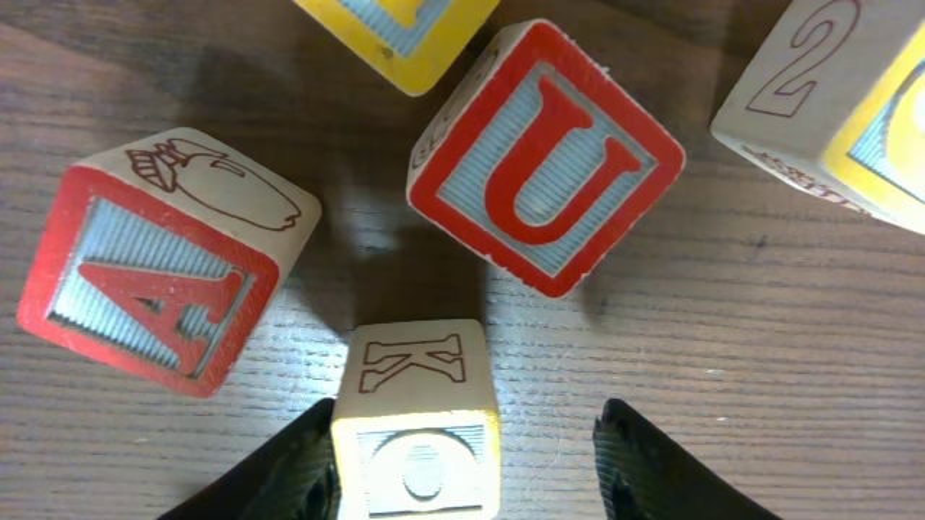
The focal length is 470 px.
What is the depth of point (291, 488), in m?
0.07
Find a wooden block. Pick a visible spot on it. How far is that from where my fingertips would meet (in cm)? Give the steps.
Where the fingertips would meet: pixel (461, 426), depth ~ 9.5 cm
Wooden block: pixel (415, 431), depth ~ 8.3 cm
Forward = object depth - fingertip depth = 8.3 - 9.5 = -1.2 cm
Right of the fingertips ~ -0.8 cm
Down from the fingertips ~ -0.3 cm
Straight-line distance = sqrt(forward**2 + right**2 + down**2) = sqrt((-1.2)**2 + (-0.8)**2 + (-0.3)**2) = 1.5 cm
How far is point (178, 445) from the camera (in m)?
0.12
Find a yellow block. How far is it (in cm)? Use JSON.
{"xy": [409, 35], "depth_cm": 5.7}
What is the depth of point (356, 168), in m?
0.09
